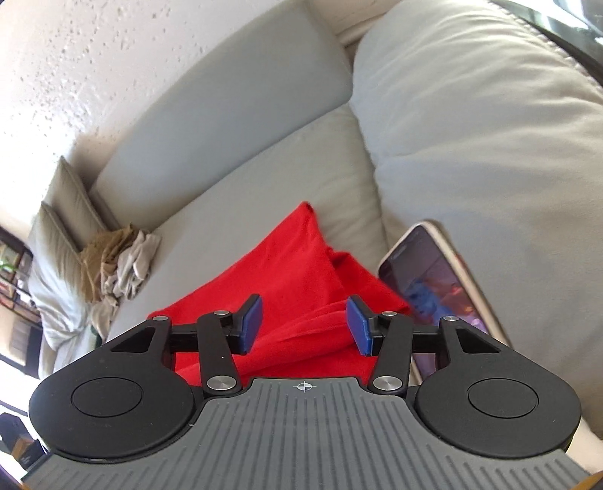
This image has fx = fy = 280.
Q: point (311,351) vs point (401,55), which is further away
A. point (311,351)
B. point (401,55)
A: B
Q: Roughly how far is point (415,64) from point (254,46) in the actual scene?
A. 60 mm
B. 106 mm
C. 331 mm
D. 187 mm
A: C
Q: does the camera sit more than 300 mm from point (262,135)
A. Yes
B. No
A: A
Q: Tell me the distance from the camera to point (354,280).
A. 264 mm
B. 134 mm
A: A
Q: From this vantage point, how far off is point (93,160)?
A. 1170 mm
B. 768 mm
A: B
Q: the depth at point (415,64)?
A. 142 mm
B. 285 mm
A: B
